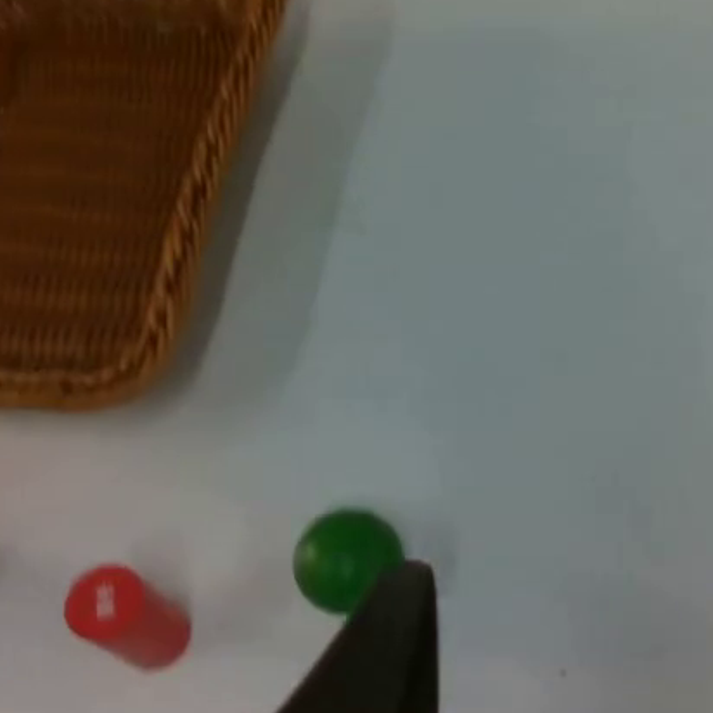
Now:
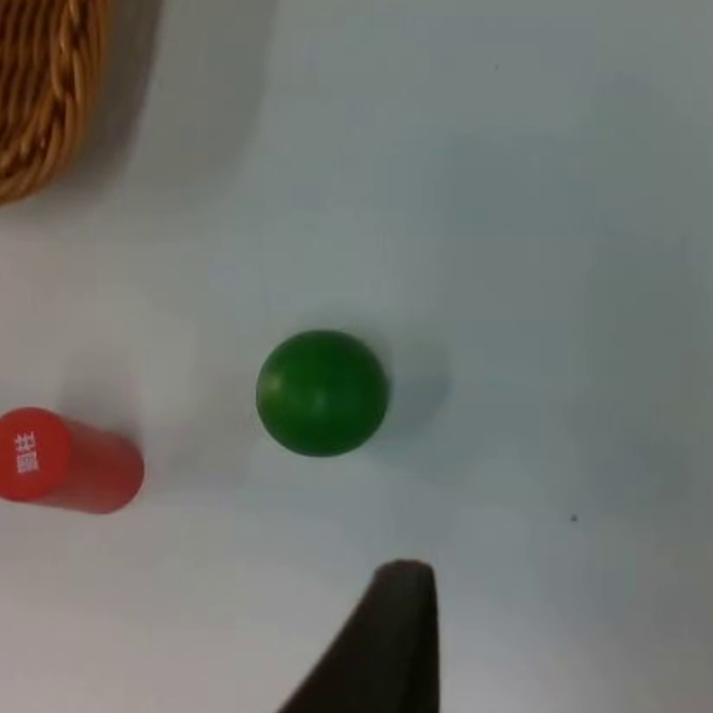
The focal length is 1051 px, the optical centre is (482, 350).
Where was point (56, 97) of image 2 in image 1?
[151, 329]
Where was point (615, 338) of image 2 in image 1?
[591, 523]
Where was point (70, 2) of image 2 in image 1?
[166, 262]
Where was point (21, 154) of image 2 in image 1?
[120, 370]
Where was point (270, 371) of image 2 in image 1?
[306, 542]
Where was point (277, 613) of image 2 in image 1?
out of view
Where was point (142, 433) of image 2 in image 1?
[192, 602]
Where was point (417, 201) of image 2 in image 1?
[429, 413]
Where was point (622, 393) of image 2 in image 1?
[597, 569]
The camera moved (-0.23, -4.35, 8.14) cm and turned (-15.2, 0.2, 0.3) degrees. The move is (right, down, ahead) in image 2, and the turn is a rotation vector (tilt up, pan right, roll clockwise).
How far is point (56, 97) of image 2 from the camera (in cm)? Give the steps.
In image 1: (151, 329)
Lens distortion: small
Without the rotation = (151, 329) rotated by (15.2, -0.2, -0.3) degrees = (132, 43)
Disparity in x = 132 - 56 = 76 px
Pixels from centre = 132 - 482 = -350 px
Depth = (focal length * move right - pixels from centre * move ahead) / disparity = (1051 * (-0.23) - (-350) * 8.14) / 76 = (-241.73 - (-2849)) / 76 = 2607.27 / 76 = 34.3 cm
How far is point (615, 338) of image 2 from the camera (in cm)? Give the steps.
In image 1: (591, 523)
Lens distortion: small
Without the rotation = (591, 523) rotated by (15.2, -0.2, -0.3) degrees = (587, 242)
Disparity in y = 242 - 338 = -96 px
Pixels from centre = 242 - 350 = -108 px
Depth = (focal length * move down - pixels from centre * move ahead) / disparity = (1051 * (-4.35) - (-108) * 8.14) / (-96) = (-4571.85 - (-879.12)) / (-96) = -3692.73 / (-96) = 38.5 cm
